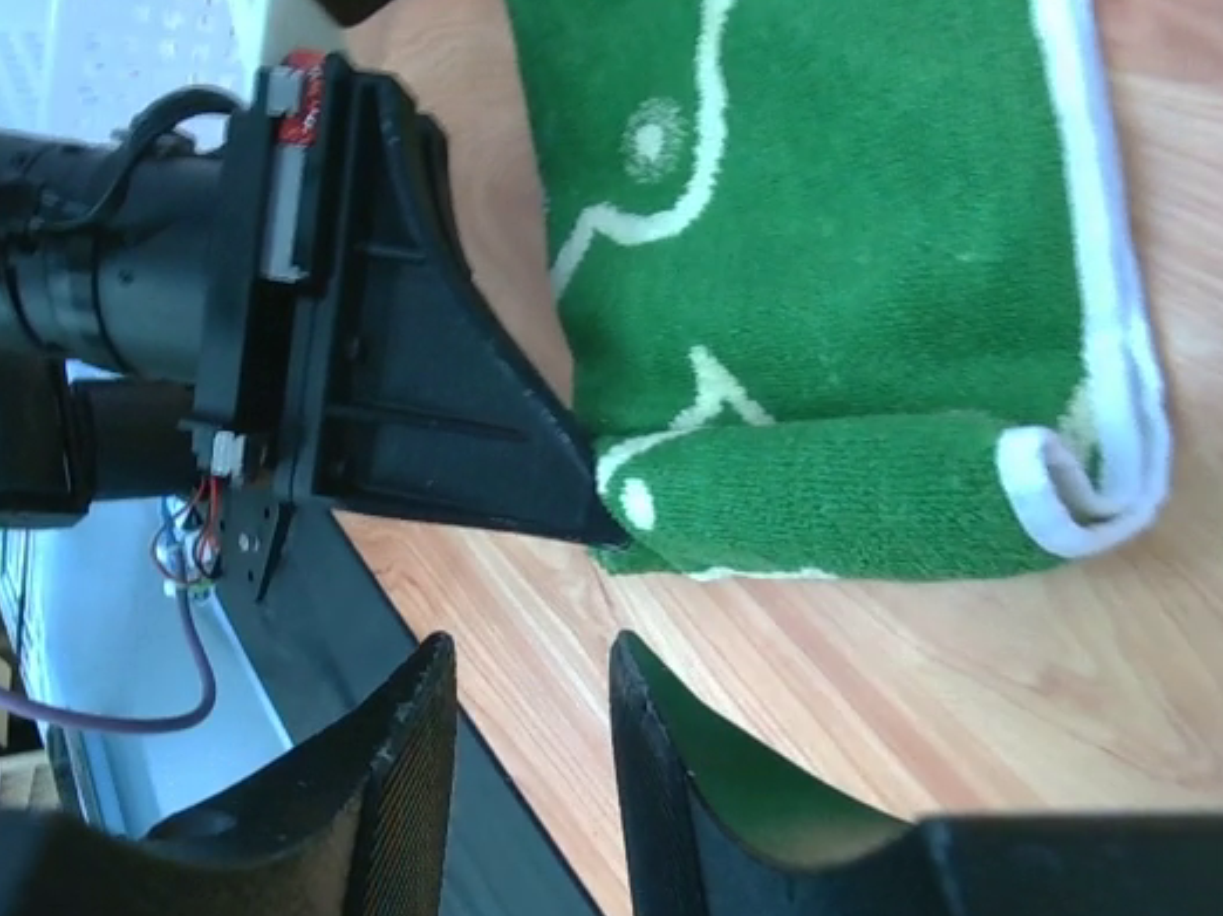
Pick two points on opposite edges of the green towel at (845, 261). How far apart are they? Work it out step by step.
Physical span ≈ 12.7 cm
Edges: (561, 309), (1125, 215)
Span in pixels = sqrt((1125 - 561)^2 + (309 - 215)^2) = 572 px
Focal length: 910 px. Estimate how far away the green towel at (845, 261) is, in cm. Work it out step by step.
Depth = focal length * physical span / span in pixels = 910 * 12.7 / 572 = 20.2 cm
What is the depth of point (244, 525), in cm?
45.8
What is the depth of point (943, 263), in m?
0.171
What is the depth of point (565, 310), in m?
0.242
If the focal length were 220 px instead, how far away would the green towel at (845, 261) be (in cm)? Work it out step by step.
Depth = focal length * physical span / span in pixels = 220 * 12.7 / 572 = 4.9 cm
